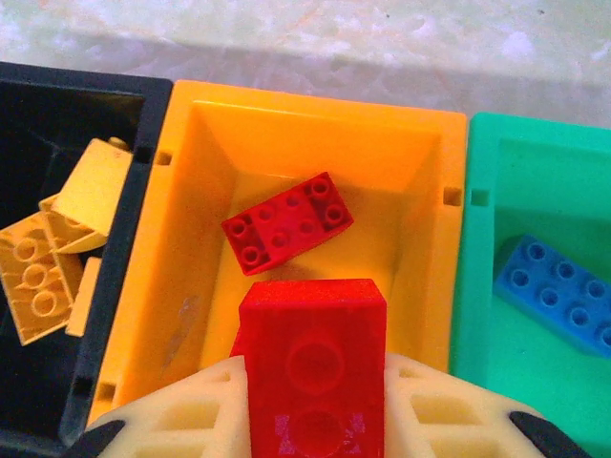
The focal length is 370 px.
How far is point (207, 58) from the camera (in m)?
0.24
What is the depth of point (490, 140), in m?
0.14
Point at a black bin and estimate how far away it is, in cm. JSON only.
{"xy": [57, 86], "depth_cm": 15.7}
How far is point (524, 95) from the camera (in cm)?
22.6
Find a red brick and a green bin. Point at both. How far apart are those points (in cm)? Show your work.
Red brick: pixel (313, 353), depth ≈ 6.9 cm
Green bin: pixel (535, 133), depth ≈ 14.0 cm
Difference in the image plane ≈ 10.4 cm
Depth difference = 14.0 - 6.9 = 7.1 cm
Straight-line distance = sqrt(difference in the image plane^2 + depth difference^2) = sqrt(10.4^2 + 7.1^2) = 12.6 cm
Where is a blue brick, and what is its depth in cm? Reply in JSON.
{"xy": [554, 291], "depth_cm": 18.0}
